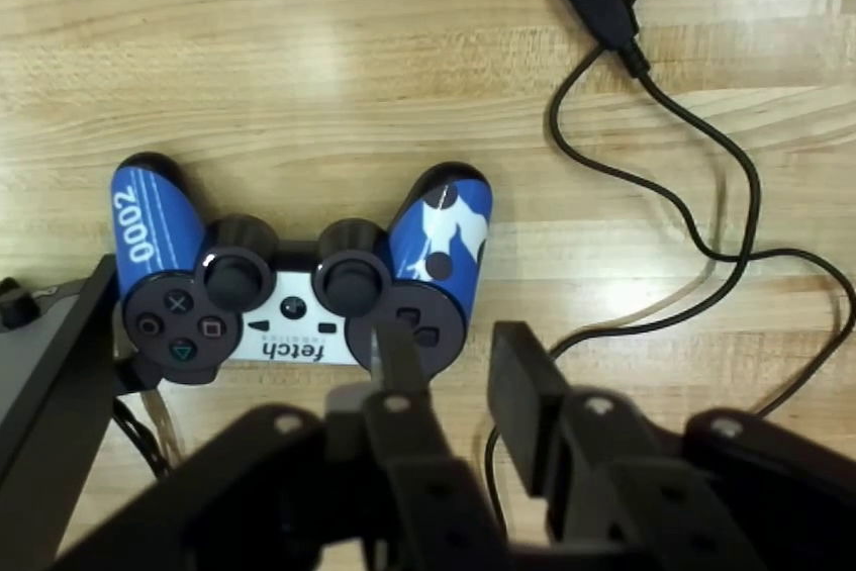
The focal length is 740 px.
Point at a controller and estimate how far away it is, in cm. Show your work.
Pixel: (234, 295)
Edges: (117, 266), (478, 277)
Apparent span = sqrt((478 - 117)**2 + (277 - 266)**2) = 361 px
True span ~ 14.1 cm
Depth = focal length * true span / apparent span = 740 * 14.1 / 361 = 28.9 cm
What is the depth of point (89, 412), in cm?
28.0
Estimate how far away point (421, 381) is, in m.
0.138
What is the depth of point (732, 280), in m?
0.314
